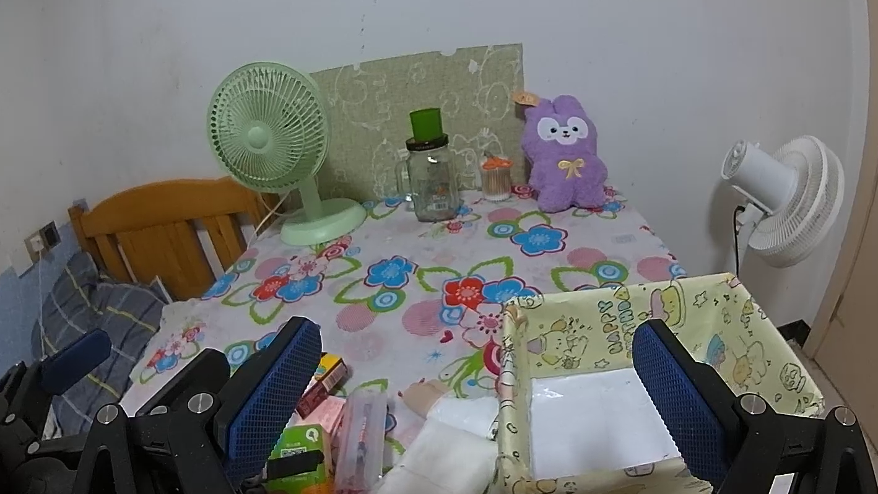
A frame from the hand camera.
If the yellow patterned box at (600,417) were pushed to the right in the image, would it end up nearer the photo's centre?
no

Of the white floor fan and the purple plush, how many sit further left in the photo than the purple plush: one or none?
none

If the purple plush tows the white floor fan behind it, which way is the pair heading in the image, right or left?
left

